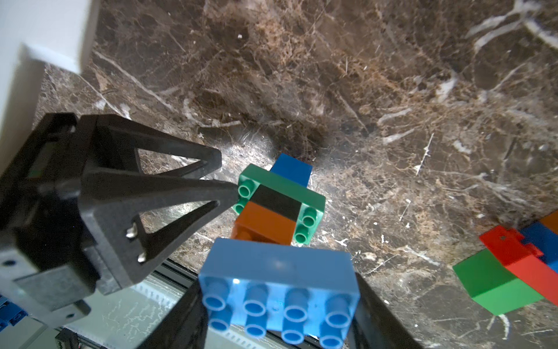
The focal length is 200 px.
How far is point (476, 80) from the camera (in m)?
0.13
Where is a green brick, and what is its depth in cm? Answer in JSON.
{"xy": [495, 287], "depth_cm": 16.7}
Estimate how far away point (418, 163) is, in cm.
16.6
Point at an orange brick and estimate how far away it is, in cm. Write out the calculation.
Position in the image: (260, 226)
Edge pixels: (237, 218), (293, 233)
Size in the image = √((293 - 237)² + (233 - 218)²) = 58 px
Actual size ≈ 3.1 cm
Depth = focal length × actual size / size in the image = 200 × 3.1 / 58 = 10.7 cm
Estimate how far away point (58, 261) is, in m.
0.09
